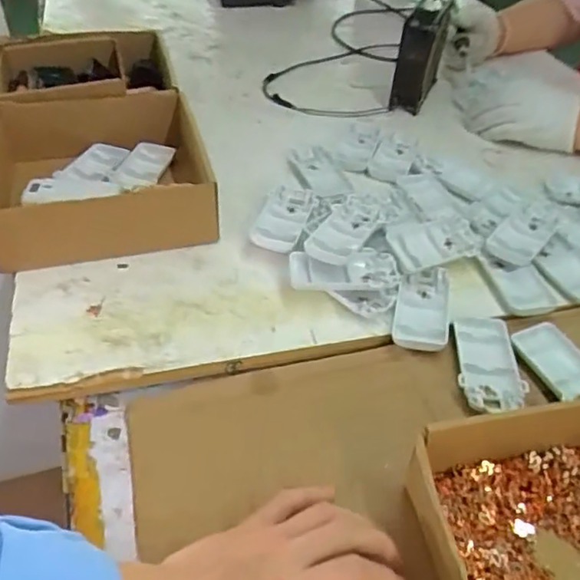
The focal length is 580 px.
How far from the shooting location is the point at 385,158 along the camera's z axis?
0.68 m

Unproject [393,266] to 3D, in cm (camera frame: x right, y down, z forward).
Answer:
(9.3, -2.1, 52.2)

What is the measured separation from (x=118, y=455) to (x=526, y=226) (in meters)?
0.44

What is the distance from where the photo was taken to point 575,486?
393 millimetres

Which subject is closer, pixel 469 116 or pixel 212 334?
pixel 212 334

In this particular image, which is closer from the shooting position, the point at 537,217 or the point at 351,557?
the point at 351,557

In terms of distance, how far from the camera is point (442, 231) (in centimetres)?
56.4

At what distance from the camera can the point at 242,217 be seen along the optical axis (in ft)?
1.97

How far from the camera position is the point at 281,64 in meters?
0.85

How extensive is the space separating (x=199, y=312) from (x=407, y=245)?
0.671 feet

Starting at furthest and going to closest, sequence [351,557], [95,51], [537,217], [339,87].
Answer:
1. [339,87]
2. [95,51]
3. [537,217]
4. [351,557]

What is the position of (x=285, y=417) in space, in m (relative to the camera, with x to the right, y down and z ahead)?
(-0.003, 0.100, 0.456)

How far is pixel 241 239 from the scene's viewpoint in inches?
22.49

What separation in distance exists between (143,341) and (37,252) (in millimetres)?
134

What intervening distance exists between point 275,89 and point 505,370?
0.53 m

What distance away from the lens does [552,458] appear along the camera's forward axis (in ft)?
1.31

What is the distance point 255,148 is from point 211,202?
228 millimetres

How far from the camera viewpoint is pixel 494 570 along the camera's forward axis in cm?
35.4

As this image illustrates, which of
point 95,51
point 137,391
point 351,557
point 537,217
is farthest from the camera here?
point 95,51

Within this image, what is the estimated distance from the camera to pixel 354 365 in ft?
1.60

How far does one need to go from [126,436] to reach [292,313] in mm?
171

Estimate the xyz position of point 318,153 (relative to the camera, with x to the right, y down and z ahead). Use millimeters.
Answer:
(32, -158, 669)

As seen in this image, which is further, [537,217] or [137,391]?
[537,217]
